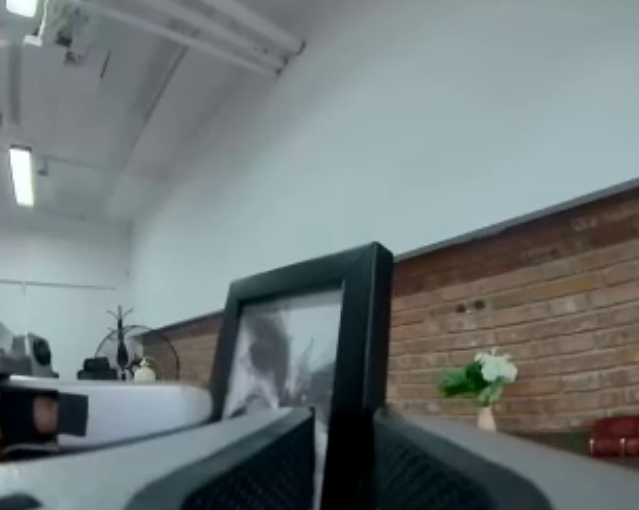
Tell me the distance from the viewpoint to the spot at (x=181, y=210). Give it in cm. ~285.1 cm
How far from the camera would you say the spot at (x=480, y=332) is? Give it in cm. ~99.0 cm
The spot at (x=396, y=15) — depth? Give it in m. ~1.211 m
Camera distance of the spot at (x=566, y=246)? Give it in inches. ~31.8 in
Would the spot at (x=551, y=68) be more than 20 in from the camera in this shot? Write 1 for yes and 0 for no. 1
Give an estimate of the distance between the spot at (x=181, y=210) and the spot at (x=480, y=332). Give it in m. ~2.689 m
